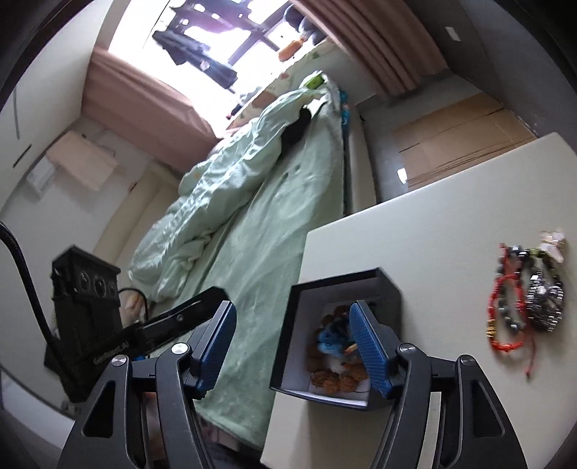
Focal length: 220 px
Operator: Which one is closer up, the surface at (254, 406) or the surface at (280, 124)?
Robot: the surface at (254, 406)
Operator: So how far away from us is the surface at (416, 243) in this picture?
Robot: about 21.3 cm
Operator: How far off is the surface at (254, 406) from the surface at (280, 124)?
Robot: about 76.8 cm
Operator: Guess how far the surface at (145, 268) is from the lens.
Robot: about 108.0 cm
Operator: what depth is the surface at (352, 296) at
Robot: about 21.4 cm
